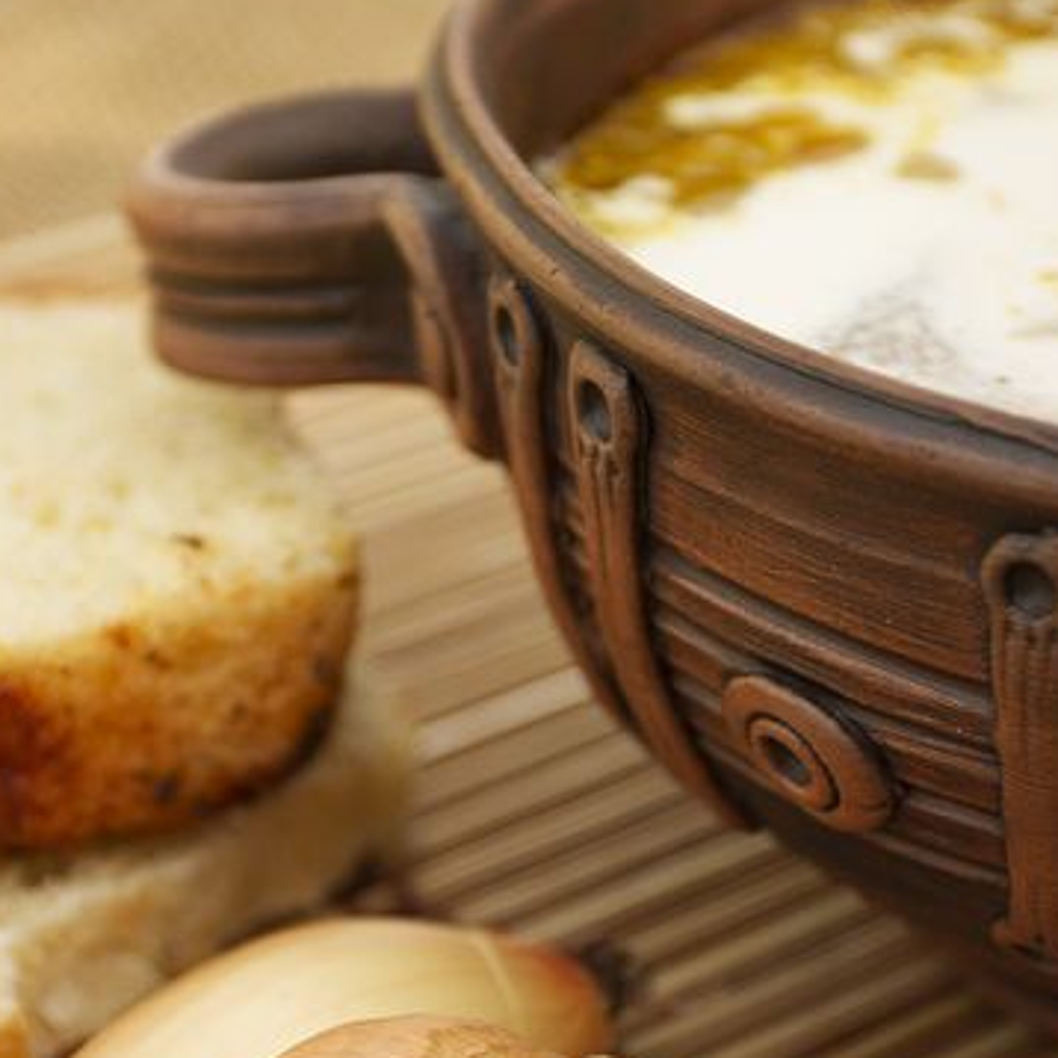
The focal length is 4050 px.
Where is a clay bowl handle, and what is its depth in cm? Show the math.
Location: (314, 252)
Opposite edges: (143, 166), (483, 341)
Span in pixels = sqrt((483 - 143)^2 + (341 - 166)^2) = 382 px
Real span: about 3.7 cm
Depth = focal length * real span / span in pixels = 4050 * 3.7 / 382 = 39.2 cm
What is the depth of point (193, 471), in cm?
41.4
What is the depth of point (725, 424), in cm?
33.1
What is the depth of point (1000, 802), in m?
0.334
